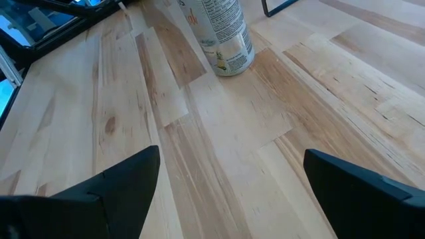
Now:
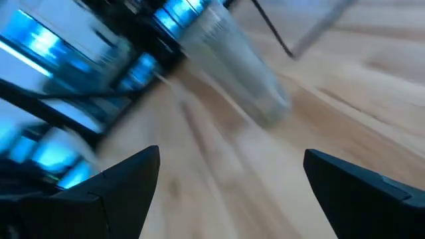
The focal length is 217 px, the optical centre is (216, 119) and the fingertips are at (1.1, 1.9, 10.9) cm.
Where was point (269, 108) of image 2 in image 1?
[232, 57]
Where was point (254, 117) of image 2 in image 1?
[213, 66]
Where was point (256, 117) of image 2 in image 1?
[216, 66]
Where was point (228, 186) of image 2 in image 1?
[170, 129]
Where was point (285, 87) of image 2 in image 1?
[252, 42]
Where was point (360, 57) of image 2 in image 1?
[329, 30]
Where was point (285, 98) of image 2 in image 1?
[250, 53]
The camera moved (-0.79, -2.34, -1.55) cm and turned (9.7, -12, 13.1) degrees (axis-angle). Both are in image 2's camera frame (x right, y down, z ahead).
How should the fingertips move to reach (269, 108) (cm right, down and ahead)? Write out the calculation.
Same point in image 1: (232, 57)
Lens distortion: small
Corrected for the turn = (232, 57) rotated by (-9.7, 12, -13.1) degrees = (267, 87)
Disparity in y = 87 - 108 = -21 px
Pixels from centre = 87 - 119 = -32 px
Depth = (focal length × move down - pixels from centre × move ahead) / disparity = (217 × (-2.34) - (-32) × (-1.55)) / (-21) = (-507.78 - 49.6) / (-21) = -557.38 / (-21) = 26.5 cm
Right of the camera = (x - centre x) × depth / focal length = (269 - 216) × 26.5 / 217 = 6.5 cm
Down from the camera = (y - centre y) × depth / focal length = (108 - 119) × 26.5 / 217 = -1.3 cm
From the fingertips = (right, down, depth) - fingertips = (6.5, -1.3, 26.5) - (1.1, 1.9, 10.9) = (5.4, -3.2, 15.6) cm
Is that point where the fingertips would close? no
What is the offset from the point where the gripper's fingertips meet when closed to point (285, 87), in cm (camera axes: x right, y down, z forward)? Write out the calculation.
Same point in image 1: (252, 42)
Lens distortion: small
Corrected for the turn = (252, 42) rotated by (-9.7, 12, -13.1) degrees = (283, 67)
Disparity in y = 67 - 87 = -20 px
Pixels from centre = 67 - 119 = -52 px
Depth = (focal length × move down - pixels from centre × move ahead) / disparity = (217 × (-2.34) - (-52) × (-1.55)) / (-20) = (-507.78 - 80.6) / (-20) = -588.38 / (-20) = 29.4 cm
Right of the camera ≈ 9.5 cm
Down from the camera ≈ -4.4 cm
From the fingertips = (right, down, depth) - fingertips = (9.5, -4.4, 29.4) - (1.1, 1.9, 10.9) = (8.4, -6.3, 18.5) cm
Is that point where the fingertips would close? no
